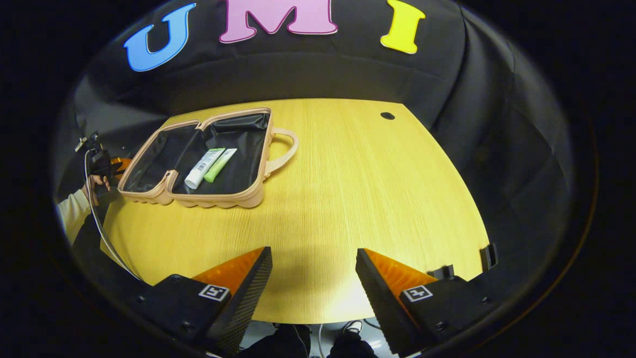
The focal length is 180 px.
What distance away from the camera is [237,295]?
0.225ft

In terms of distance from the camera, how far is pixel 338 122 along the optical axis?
0.546m

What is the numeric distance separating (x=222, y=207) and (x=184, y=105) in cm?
58.0

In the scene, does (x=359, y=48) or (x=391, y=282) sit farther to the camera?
(x=359, y=48)

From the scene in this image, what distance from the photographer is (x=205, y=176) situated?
14.34 inches

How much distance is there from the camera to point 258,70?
1.529ft

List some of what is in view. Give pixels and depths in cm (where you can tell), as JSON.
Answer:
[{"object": "cable", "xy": [95, 217]}, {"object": "green tube", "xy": [221, 164], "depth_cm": 39.6}, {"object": "beige suitcase", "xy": [208, 198], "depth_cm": 29.7}, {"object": "wooden table", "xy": [353, 195], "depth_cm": 36.5}]

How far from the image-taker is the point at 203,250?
0.878 feet

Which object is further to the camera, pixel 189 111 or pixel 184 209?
pixel 189 111

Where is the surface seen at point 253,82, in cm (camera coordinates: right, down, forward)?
(-22.6, -39.5, 50.9)

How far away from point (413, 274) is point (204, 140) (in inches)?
21.71

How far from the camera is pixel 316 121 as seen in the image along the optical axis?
0.542m

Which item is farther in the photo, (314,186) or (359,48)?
(359,48)

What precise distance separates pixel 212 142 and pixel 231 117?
0.343 ft

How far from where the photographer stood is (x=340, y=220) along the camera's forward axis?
0.328m

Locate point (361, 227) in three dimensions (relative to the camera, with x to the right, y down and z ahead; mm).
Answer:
(86, 105, 319)

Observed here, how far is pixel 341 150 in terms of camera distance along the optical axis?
456 mm

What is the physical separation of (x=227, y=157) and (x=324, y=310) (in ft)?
1.485
